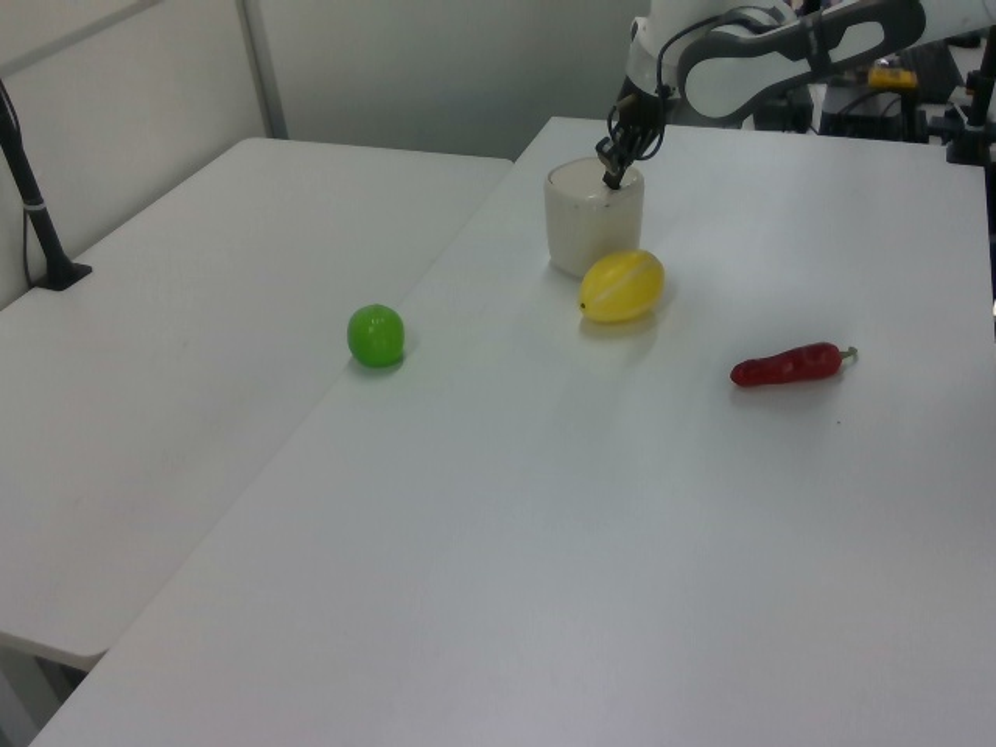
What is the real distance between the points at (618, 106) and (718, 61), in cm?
23.0
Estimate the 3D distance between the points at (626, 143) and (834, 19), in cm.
35.5
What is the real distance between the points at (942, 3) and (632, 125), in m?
0.40
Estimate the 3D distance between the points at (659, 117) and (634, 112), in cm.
3.2
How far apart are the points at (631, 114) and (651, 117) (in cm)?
2.6
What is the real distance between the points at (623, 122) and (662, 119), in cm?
5.0
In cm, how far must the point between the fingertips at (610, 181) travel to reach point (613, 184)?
1.2
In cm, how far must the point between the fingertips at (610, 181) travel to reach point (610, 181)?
1.9
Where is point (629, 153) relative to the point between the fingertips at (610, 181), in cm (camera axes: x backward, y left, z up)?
7.2, -1.6, 2.3
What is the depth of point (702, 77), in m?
1.02
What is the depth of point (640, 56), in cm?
114.7
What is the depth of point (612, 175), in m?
1.31
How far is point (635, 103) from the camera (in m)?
1.20
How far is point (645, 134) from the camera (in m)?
1.27
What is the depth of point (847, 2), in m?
0.94
